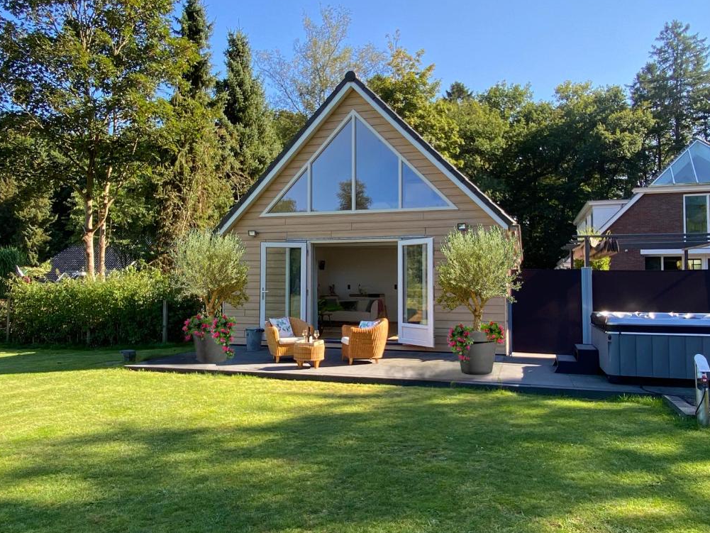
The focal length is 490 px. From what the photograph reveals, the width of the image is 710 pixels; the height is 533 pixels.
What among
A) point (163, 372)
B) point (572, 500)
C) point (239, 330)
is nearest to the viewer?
point (572, 500)

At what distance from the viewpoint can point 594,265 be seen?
580 inches

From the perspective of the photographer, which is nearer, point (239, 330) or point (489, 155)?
point (239, 330)

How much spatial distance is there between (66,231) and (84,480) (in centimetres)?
3918

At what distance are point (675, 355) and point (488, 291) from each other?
2.64m

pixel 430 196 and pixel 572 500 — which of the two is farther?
pixel 430 196

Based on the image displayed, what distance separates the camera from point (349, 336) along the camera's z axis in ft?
28.7

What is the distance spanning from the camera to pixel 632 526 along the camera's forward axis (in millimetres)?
2981

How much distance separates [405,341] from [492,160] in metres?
23.8

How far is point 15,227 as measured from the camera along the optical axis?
1403 inches

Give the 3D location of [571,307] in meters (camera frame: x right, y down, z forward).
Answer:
(4.23, 0.80, 9.62)

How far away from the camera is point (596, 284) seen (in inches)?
375

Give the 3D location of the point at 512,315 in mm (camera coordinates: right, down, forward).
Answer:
(3139, 975, 9817)

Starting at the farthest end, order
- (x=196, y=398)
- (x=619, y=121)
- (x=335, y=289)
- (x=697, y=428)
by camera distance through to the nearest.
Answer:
(x=619, y=121) > (x=335, y=289) > (x=196, y=398) > (x=697, y=428)

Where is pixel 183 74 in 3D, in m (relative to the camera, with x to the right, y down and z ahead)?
(-6.66, -7.43, 19.10)

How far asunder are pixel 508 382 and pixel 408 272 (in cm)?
348

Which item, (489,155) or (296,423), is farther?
(489,155)

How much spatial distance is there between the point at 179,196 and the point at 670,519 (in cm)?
1935

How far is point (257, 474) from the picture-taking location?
12.6ft

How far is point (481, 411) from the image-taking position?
570 centimetres

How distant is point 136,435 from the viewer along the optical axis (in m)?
4.87

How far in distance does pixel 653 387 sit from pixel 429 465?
4433mm

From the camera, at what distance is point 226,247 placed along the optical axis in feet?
29.9
